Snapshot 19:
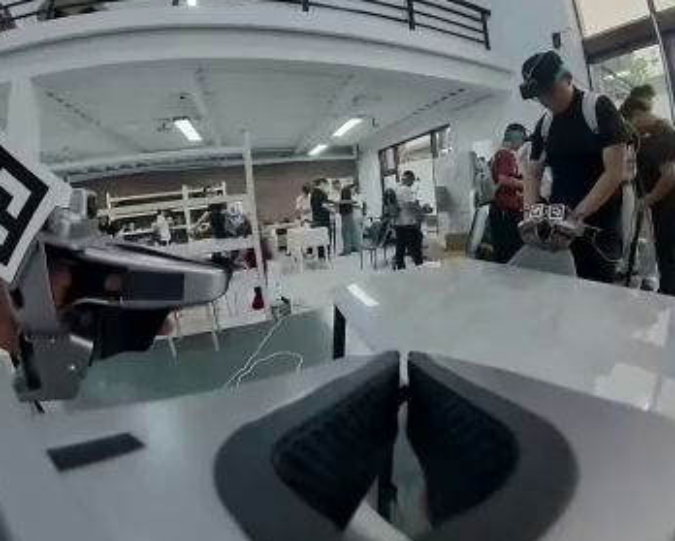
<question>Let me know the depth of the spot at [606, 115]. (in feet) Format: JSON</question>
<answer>{"result_ft": 2.4}</answer>
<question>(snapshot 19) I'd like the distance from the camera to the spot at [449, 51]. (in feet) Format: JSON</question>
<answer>{"result_ft": 8.6}</answer>
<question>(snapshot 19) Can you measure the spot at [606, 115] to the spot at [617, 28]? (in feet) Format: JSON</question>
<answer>{"result_ft": 9.5}</answer>
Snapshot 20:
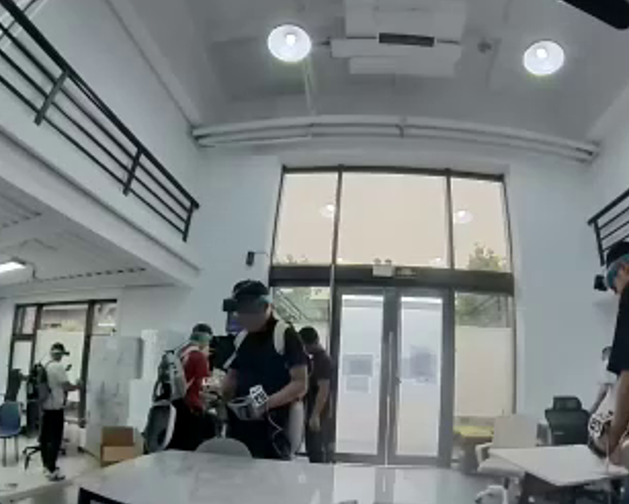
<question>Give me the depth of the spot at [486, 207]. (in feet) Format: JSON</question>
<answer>{"result_ft": 15.4}</answer>
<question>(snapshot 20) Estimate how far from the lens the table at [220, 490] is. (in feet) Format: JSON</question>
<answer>{"result_ft": 2.7}</answer>
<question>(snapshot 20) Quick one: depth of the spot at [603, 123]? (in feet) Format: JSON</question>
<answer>{"result_ft": 12.6}</answer>
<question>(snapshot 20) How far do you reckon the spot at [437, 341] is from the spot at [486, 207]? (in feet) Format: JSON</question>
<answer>{"result_ft": 7.8}</answer>
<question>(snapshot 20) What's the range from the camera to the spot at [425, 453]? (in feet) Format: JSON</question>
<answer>{"result_ft": 10.7}</answer>
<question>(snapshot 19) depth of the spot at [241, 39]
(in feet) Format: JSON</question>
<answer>{"result_ft": 7.1}</answer>
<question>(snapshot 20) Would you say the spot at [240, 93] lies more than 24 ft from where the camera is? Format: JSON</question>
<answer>{"result": false}</answer>
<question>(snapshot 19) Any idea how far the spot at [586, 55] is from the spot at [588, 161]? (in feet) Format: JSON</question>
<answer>{"result_ft": 9.8}</answer>
